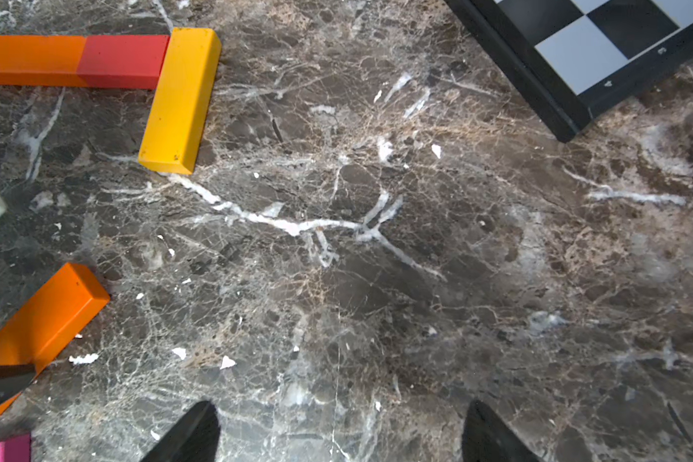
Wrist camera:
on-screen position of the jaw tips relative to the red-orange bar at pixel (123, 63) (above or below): below
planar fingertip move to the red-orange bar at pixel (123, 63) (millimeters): left 143 and up 79
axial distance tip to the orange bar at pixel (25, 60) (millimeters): 189
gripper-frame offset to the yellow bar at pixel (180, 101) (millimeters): left 100, up 60 and forward 155
